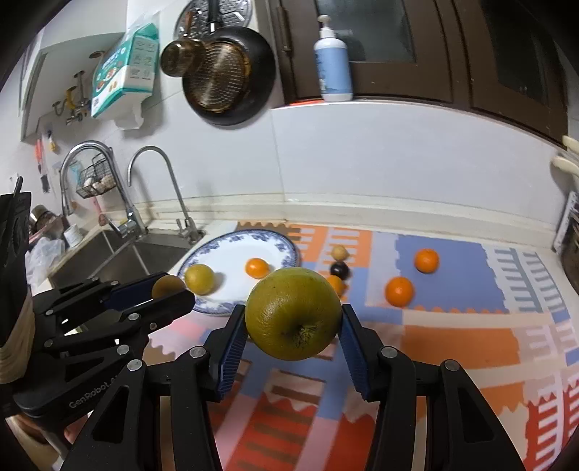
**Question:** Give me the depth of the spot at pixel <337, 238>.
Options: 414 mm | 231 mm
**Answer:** 414 mm

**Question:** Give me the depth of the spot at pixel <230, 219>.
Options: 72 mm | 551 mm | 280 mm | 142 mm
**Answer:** 551 mm

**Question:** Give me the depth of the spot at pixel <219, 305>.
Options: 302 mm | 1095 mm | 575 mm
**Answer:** 302 mm

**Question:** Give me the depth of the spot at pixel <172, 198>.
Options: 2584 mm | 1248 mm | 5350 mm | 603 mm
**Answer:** 603 mm

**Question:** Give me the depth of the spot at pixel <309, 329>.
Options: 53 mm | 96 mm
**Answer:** 96 mm

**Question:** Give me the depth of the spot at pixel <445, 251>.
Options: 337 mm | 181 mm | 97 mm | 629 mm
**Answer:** 337 mm

